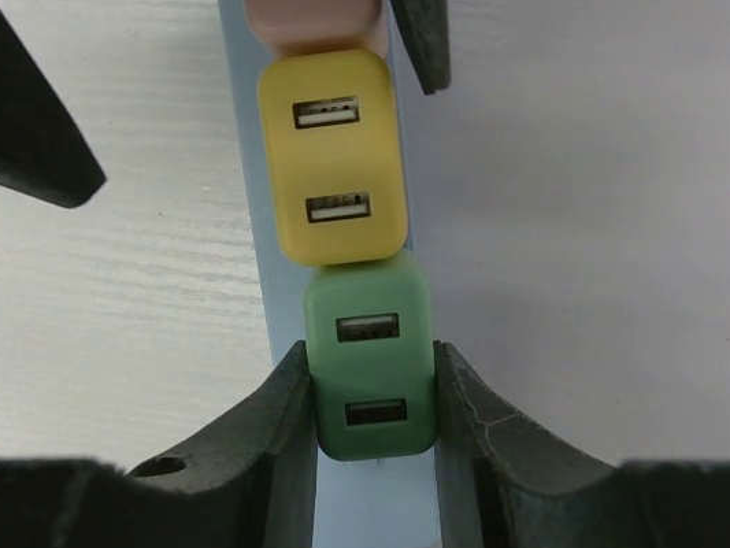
How much depth separates the yellow plug seen at x=333, y=160 from the spot at x=456, y=206? Give it in centimeters. Just the number.

7.1

Determine whether the spot at x=284, y=93 or the spot at x=447, y=95 is closer to the camera.

spot at x=284, y=93

Checking: how far is the end green plug seen at x=370, y=358 from my camera right now? Give it in centimeters. Just the number.

12.0

